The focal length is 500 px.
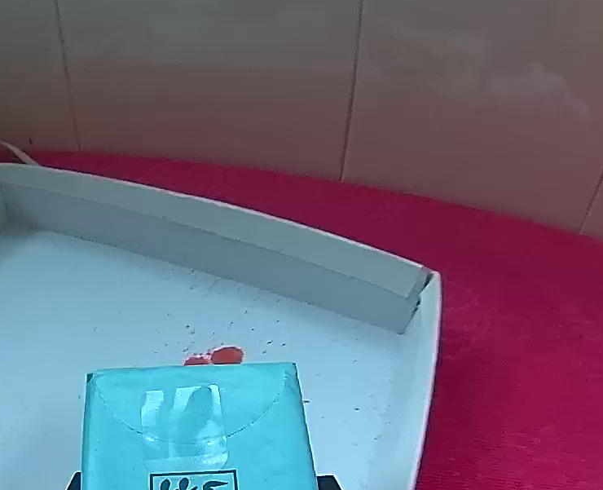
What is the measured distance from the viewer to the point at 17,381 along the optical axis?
7.26 inches

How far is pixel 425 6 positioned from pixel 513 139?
0.348ft

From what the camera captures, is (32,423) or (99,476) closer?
(99,476)

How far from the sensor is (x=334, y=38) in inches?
11.65

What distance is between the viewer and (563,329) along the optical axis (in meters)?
0.262

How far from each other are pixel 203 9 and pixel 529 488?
1.019 feet

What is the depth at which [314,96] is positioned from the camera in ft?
1.049

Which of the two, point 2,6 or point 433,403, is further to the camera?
point 2,6

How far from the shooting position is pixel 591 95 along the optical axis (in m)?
0.293

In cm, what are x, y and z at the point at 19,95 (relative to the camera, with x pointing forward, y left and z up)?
(32.2, 20.1, 12.3)

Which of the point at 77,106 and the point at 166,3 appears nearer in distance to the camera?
the point at 166,3

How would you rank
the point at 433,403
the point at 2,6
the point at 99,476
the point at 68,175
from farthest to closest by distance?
the point at 2,6
the point at 68,175
the point at 433,403
the point at 99,476

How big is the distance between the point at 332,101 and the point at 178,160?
0.386 ft

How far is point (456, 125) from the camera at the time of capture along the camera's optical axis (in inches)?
12.64

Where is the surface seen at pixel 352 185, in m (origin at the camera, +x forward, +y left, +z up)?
(0.351, -0.036, 0.042)

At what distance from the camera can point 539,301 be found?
0.915 feet

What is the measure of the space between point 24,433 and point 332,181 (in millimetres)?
256

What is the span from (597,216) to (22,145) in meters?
0.449

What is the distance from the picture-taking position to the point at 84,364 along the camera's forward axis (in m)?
0.198

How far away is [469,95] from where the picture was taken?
0.308 metres

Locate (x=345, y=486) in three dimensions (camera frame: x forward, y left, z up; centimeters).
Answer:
(17.1, -1.9, -8.8)

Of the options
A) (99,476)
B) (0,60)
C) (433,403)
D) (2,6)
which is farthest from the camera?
(0,60)

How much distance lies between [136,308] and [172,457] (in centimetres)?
14.9
